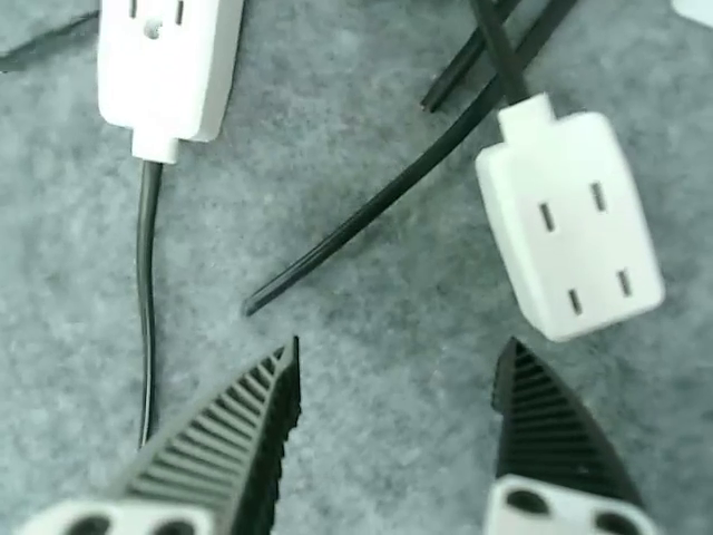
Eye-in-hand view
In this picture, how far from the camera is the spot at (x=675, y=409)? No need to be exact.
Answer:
Approx. 0.13 metres.
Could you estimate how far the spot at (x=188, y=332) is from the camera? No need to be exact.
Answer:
Approx. 0.13 metres.
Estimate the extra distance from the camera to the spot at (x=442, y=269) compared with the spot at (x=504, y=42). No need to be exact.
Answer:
Approx. 0.02 metres.
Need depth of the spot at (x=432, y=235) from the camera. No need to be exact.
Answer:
Approx. 0.12 metres.
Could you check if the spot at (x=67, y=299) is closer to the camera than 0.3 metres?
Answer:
Yes.
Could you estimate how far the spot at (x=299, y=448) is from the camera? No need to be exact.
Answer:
Approx. 0.14 metres.
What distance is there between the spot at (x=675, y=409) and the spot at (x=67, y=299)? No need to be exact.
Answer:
Approx. 0.16 metres.
